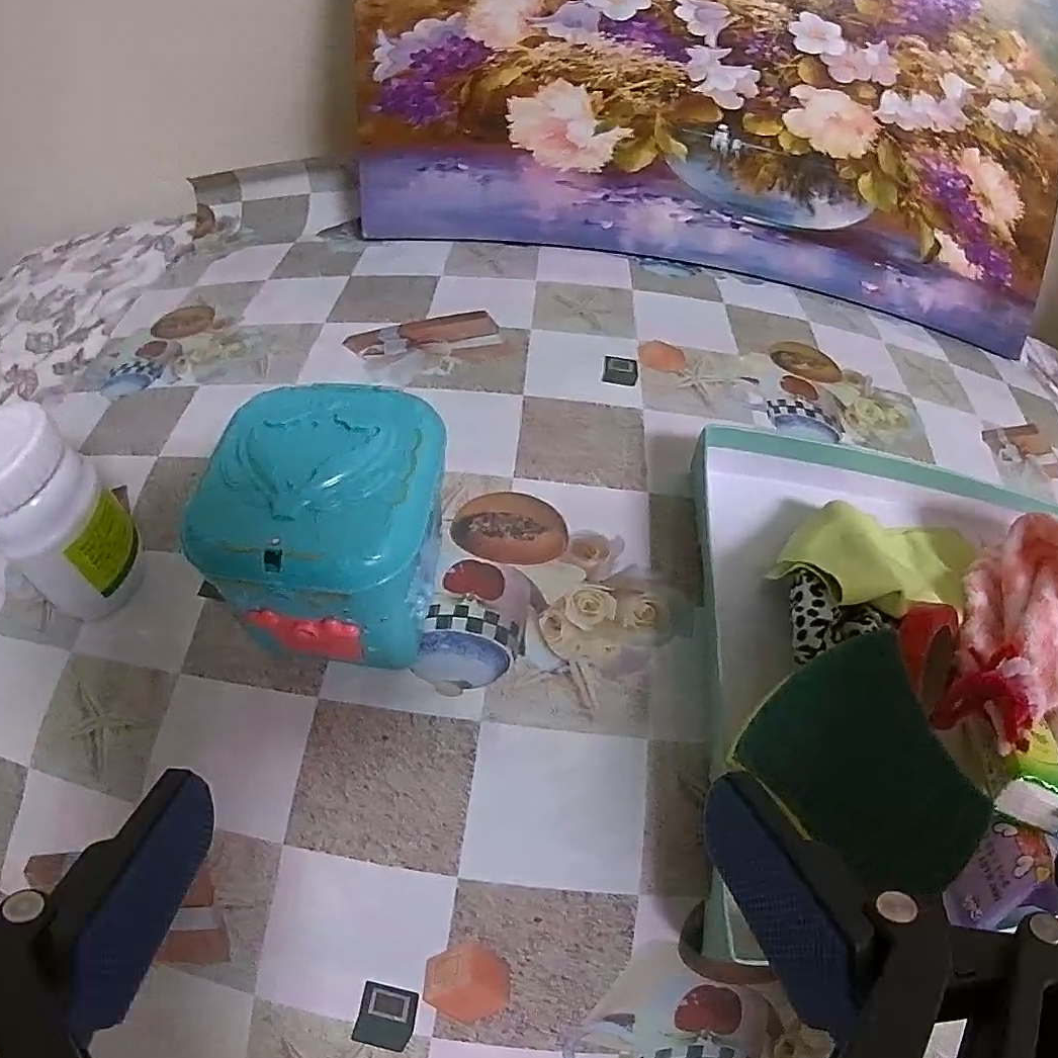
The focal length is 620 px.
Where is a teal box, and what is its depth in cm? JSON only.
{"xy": [314, 513], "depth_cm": 18.3}
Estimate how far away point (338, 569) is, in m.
0.18
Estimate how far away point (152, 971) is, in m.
0.19
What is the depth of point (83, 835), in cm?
21.6
